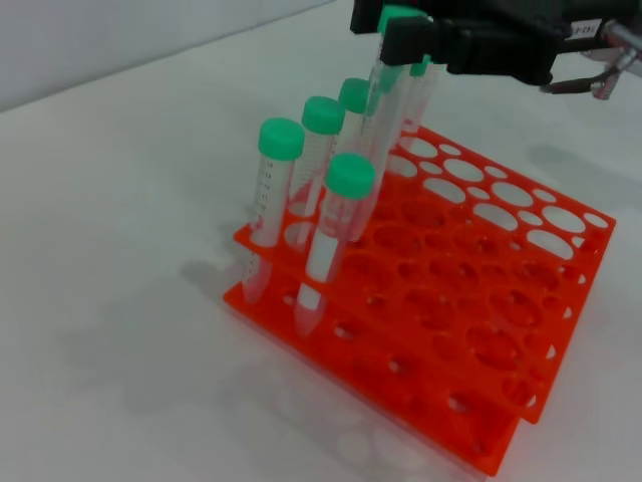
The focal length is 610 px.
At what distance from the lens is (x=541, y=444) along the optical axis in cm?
32.7

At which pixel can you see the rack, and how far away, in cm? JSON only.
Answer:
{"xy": [482, 302], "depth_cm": 31.9}

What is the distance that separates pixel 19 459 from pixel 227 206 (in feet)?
0.676

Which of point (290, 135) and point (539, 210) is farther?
point (539, 210)

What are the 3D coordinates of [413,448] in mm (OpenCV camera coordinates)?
(50, 102, 307)

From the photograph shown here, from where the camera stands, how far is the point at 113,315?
32.6 cm

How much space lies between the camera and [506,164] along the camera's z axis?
0.551 m

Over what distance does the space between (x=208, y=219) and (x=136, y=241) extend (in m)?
0.050

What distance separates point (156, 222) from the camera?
0.389 metres

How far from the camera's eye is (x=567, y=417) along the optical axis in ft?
1.131

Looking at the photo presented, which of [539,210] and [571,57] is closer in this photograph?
[539,210]

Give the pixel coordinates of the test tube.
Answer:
(380,111)

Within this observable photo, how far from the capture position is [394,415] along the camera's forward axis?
318mm

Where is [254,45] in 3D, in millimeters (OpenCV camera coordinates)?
(-60, -200, 618)

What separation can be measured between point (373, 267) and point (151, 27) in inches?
13.12

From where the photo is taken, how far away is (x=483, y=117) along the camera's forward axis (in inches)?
24.19

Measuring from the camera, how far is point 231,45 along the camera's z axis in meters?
0.606

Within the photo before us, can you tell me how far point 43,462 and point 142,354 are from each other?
68mm
